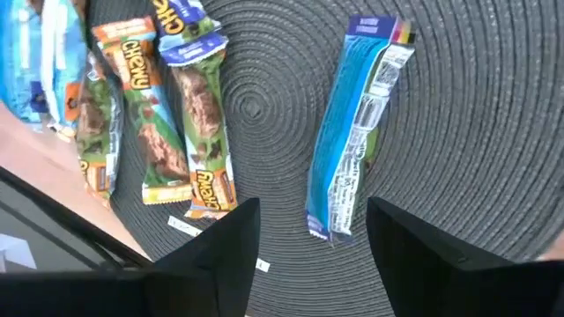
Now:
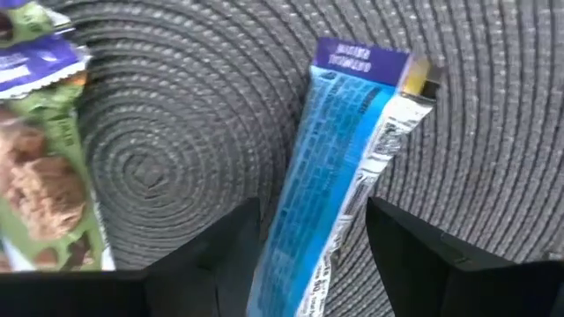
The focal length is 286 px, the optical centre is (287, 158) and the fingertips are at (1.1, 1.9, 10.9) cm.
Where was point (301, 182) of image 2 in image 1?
[333, 104]
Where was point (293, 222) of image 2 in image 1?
[330, 130]
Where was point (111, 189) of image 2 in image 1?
[232, 119]
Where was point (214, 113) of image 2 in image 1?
[289, 70]
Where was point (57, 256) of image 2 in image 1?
[206, 148]
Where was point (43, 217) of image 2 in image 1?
[202, 125]
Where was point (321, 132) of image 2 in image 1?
[344, 72]
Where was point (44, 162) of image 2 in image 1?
[205, 95]
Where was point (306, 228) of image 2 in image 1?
[335, 134]
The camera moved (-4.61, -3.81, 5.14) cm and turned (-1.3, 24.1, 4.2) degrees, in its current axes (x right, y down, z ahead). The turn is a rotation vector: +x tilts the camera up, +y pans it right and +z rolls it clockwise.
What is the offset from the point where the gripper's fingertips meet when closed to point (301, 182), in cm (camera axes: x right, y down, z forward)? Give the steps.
In image 1: (333, 104)
Lens distortion: small
With the camera's turn undone = (333, 104) rotated by (1.3, -24.1, -4.2) degrees = (206, 97)
Parallax in x = 206 - 301 = -95 px
Pixels from centre = 206 - 287 = -81 px
Depth = (focal length * move right - pixels from centre * move ahead) / parallax = (286 * (-4.61) - (-81) * 5.14) / (-95) = (-1318.46 - (-416.34)) / (-95) = -902.12 / (-95) = 9.5 cm
Right of the camera = (x - centre x) * depth / focal length = (301 - 287) * 9.5 / 286 = 0.5 cm
Down from the camera = (y - centre y) * depth / focal length = (182 - 158) * 9.5 / 286 = 0.8 cm
From the fingertips = (right, down, depth) - fingertips = (0.5, 0.8, 9.5) - (1.1, 1.9, 10.9) = (-0.6, -1.1, -1.4) cm
Between the fingers? maybe
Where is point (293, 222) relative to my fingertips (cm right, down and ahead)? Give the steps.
In image 1: (330, 130)
Lens distortion: small
With the camera's turn undone = (330, 130) rotated by (1.3, -24.1, -4.2) degrees = (205, 124)
Parallax in y = 124 - 222 = -98 px
Pixels from centre = 124 - 158 = -34 px
Depth = (focal length * move down - pixels from centre * move ahead) / parallax = (286 * (-3.81) - (-34) * 5.14) / (-98) = (-1089.66 - (-174.76)) / (-98) = -914.9 / (-98) = 9.3 cm
Right of the camera = (x - centre x) * depth / focal length = (293 - 287) * 9.3 / 286 = 0.2 cm
Down from the camera = (y - centre y) * depth / focal length = (222 - 158) * 9.3 / 286 = 2.1 cm
From the fingertips = (right, down, depth) - fingertips = (0.2, 2.1, 9.3) - (1.1, 1.9, 10.9) = (-0.9, 0.2, -1.6) cm
Between the fingers? yes
